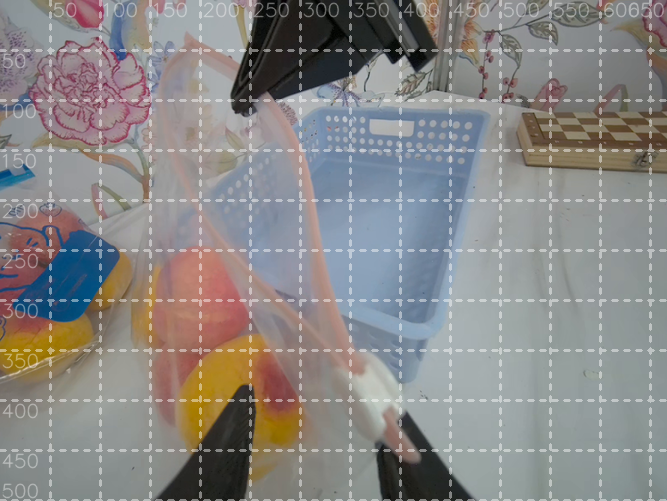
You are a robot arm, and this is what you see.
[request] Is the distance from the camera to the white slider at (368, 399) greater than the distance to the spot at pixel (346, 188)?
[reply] no
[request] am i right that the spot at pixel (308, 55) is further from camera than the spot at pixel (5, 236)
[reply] no
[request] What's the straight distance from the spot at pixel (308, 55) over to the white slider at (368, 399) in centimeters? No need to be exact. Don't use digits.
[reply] thirteen centimetres
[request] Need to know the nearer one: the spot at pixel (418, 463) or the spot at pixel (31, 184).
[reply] the spot at pixel (418, 463)
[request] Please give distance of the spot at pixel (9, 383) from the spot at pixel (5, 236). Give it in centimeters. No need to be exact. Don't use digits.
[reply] twelve centimetres
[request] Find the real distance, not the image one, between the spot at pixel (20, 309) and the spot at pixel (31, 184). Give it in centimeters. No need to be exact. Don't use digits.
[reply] fifteen centimetres
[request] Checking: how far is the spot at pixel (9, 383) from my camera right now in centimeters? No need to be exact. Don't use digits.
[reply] twenty-one centimetres
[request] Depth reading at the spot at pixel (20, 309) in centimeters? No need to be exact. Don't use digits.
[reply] twenty-one centimetres
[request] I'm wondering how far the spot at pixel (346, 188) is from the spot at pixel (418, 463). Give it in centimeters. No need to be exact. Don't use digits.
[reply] thirty-seven centimetres
